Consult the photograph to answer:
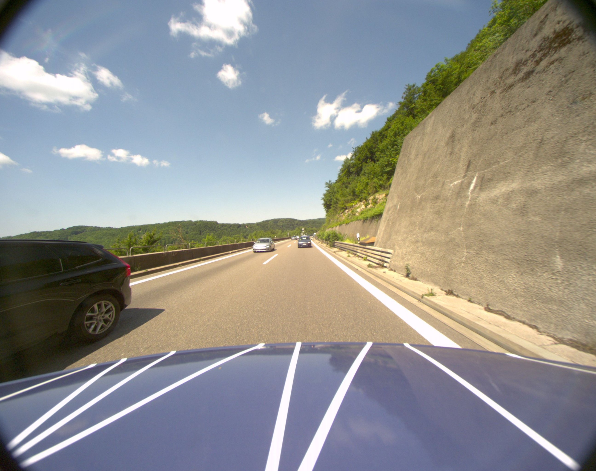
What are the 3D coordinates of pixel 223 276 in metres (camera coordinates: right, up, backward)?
(-3.37, -1.71, -9.37)

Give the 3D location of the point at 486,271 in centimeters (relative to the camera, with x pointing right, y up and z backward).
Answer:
(342, -62, -382)

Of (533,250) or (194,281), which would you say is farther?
(194,281)

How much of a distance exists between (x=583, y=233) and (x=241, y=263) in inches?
523

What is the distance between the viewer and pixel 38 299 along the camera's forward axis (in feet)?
8.56

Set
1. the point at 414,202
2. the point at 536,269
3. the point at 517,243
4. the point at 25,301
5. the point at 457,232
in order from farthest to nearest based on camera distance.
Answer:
the point at 414,202, the point at 457,232, the point at 517,243, the point at 536,269, the point at 25,301

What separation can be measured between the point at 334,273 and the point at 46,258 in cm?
781

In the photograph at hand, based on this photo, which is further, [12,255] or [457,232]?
[457,232]

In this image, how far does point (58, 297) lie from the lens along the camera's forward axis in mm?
2741

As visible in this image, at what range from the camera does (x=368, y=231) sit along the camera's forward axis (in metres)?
16.5

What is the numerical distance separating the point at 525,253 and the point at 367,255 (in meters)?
7.14

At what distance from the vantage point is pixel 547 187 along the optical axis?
3.18 meters

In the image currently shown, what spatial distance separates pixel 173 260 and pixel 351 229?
16787mm

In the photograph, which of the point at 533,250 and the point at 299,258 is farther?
the point at 299,258

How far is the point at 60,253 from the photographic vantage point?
309 cm

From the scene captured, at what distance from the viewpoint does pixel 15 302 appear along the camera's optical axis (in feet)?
7.81

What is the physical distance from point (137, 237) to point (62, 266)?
17350 mm

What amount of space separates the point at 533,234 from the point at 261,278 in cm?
740

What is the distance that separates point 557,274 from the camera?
9.19 ft

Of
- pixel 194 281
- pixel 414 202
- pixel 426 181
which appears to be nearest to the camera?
pixel 426 181

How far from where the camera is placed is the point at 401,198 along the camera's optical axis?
329 inches

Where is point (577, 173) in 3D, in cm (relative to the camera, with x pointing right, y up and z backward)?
(380, 87, -286)

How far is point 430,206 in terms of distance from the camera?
623 centimetres
